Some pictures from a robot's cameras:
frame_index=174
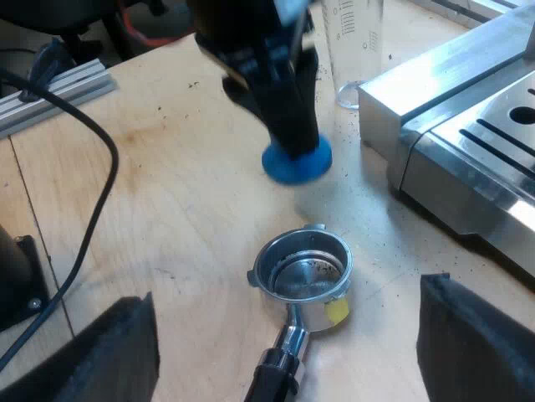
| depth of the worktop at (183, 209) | 40.7 cm. |
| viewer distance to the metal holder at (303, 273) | 32.4 cm. |
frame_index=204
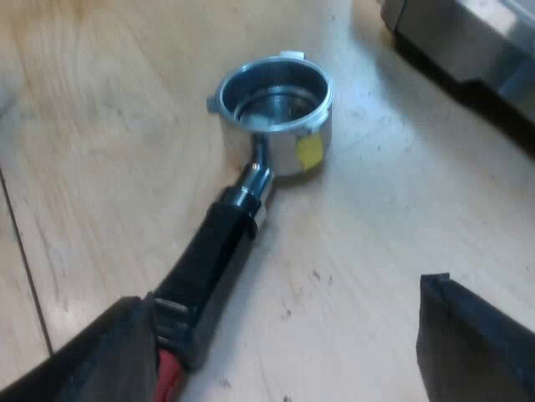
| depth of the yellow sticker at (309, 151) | 25.2 cm. |
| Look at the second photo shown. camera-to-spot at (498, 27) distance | 25.6 cm. |
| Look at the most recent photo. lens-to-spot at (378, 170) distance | 27.4 cm. |
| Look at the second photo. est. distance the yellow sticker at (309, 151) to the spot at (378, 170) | 4.5 cm. |
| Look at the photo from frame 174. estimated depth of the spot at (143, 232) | 39.7 cm. |
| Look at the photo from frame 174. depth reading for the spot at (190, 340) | 32.6 cm. |
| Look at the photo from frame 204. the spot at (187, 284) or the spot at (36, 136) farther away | The spot at (36, 136). |
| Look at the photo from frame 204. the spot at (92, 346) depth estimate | 8.4 cm. |
